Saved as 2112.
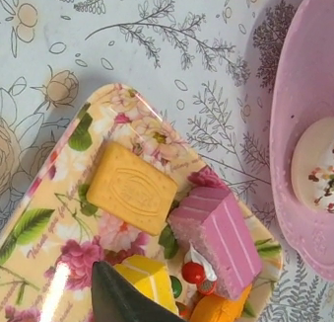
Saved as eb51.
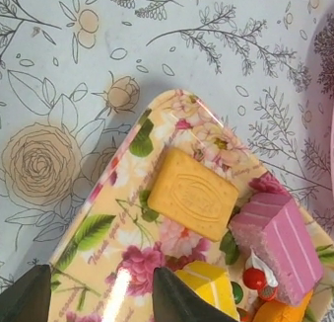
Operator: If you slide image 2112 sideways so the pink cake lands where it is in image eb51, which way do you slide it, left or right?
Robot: right
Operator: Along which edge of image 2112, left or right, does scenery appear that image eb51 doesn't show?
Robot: right
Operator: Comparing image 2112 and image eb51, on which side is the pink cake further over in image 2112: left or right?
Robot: left
